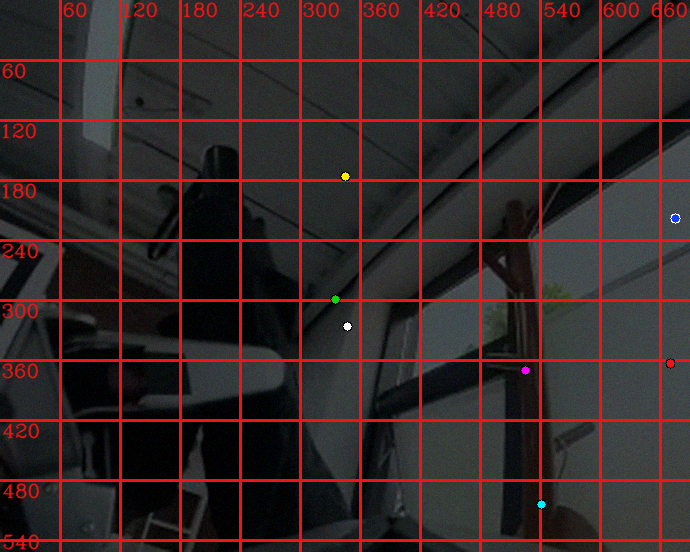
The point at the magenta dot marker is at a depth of 34.4 centimetres.
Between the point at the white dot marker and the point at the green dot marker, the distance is 54.1 centimetres.
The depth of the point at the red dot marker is 63.3 centimetres.
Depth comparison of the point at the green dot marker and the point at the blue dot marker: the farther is the point at the green dot marker.
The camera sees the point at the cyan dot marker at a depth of 23.7 centimetres.
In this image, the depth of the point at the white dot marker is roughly 188.6 centimetres.
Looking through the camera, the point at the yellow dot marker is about 191.8 centimetres away.
